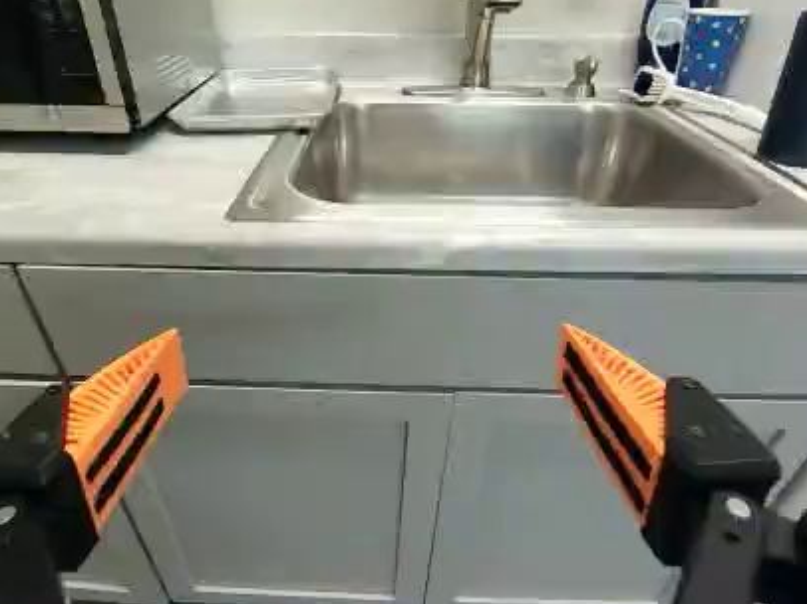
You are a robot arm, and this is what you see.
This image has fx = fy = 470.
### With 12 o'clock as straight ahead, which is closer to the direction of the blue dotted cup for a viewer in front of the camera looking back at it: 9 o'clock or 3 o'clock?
9 o'clock

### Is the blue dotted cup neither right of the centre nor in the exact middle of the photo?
no

